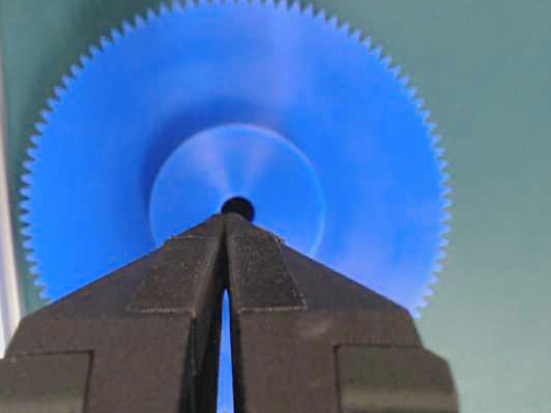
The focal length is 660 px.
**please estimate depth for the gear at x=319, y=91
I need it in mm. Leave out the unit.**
244

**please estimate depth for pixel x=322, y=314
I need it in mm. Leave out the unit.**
97

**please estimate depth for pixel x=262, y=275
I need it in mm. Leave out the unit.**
115

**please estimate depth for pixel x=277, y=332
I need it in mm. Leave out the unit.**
93

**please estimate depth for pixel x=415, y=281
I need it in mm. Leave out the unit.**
251

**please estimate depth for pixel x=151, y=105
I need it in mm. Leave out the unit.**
239

